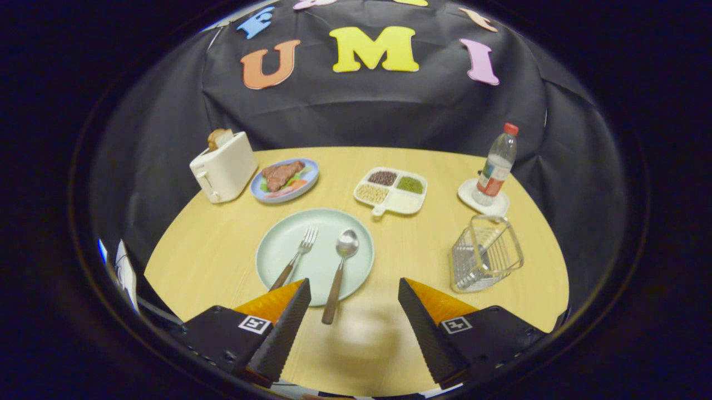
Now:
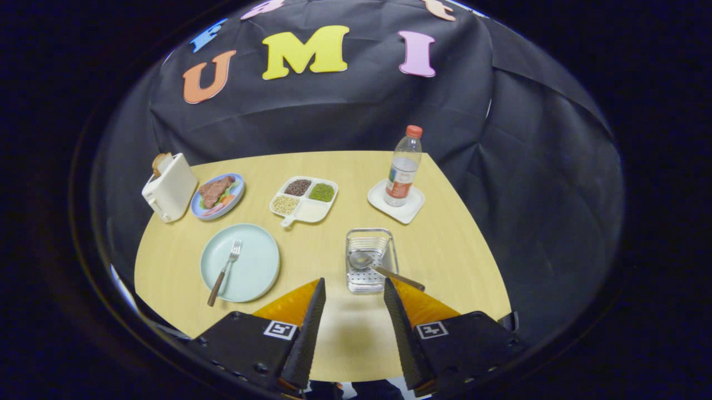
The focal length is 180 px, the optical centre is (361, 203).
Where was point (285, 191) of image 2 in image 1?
[369, 180]
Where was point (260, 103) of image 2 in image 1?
[332, 94]
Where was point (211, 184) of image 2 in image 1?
[278, 166]
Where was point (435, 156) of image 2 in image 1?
hidden
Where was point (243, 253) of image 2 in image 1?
[320, 242]
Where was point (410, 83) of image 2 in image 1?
[477, 89]
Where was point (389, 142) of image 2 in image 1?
[461, 146]
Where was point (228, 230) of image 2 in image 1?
[301, 214]
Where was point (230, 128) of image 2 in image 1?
[296, 116]
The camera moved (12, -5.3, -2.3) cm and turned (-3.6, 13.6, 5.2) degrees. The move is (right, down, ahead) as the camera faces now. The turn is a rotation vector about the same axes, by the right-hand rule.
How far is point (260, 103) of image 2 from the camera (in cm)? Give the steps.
Match in image 1: (332, 94)
Lens distortion: too large to triangulate
Depth by eye ≈ 54.5 cm
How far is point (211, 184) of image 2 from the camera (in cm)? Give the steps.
Match in image 1: (278, 166)
Lens distortion: too large to triangulate
Depth by eye ≈ 43.3 cm
